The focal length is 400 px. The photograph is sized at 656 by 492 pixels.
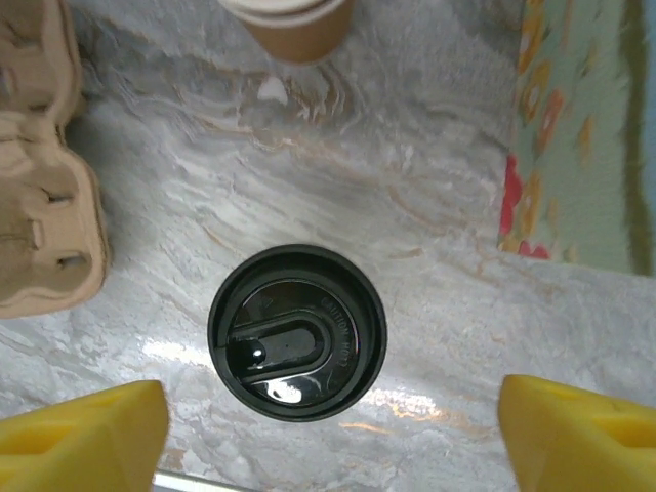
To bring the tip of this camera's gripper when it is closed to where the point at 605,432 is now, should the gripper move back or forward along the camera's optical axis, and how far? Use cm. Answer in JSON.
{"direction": "back", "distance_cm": 2.8}

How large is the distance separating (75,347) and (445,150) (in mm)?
308

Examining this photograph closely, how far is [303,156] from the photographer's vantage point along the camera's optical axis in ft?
0.929

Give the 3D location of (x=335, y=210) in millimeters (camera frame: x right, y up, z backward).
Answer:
(4, 25, -285)

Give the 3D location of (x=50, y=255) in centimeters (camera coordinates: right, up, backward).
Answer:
(-20.2, -0.7, -28.7)

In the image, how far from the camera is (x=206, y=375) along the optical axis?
296 mm

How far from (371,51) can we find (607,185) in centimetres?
18.4

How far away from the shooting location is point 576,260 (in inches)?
7.02

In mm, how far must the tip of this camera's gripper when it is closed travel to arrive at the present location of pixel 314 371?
94

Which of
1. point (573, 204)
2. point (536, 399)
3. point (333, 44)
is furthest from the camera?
point (333, 44)

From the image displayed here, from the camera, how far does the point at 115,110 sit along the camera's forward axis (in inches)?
11.27

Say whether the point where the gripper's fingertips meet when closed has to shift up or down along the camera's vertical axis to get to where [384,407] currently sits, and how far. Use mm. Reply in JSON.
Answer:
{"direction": "down", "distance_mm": 82}

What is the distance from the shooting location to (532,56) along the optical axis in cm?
25.7

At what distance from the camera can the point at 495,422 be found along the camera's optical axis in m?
0.289

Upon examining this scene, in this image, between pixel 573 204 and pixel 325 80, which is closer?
pixel 573 204

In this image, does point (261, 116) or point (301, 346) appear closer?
point (301, 346)

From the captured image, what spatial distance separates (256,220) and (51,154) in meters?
0.135

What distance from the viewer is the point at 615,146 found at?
14.9cm

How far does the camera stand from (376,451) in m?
0.294

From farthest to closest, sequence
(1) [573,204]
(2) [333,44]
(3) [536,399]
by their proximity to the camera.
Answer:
1. (2) [333,44]
2. (1) [573,204]
3. (3) [536,399]

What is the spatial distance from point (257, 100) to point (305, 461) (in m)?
0.266

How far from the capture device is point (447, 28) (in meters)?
0.274

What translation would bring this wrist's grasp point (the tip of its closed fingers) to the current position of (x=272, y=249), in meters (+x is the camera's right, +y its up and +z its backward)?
(-0.029, 0.034, -0.104)

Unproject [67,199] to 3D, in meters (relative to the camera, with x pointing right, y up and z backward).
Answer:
(-0.188, 0.034, -0.284)

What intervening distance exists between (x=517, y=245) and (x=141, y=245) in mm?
258

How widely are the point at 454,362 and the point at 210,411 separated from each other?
183 mm

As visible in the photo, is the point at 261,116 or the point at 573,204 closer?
the point at 573,204
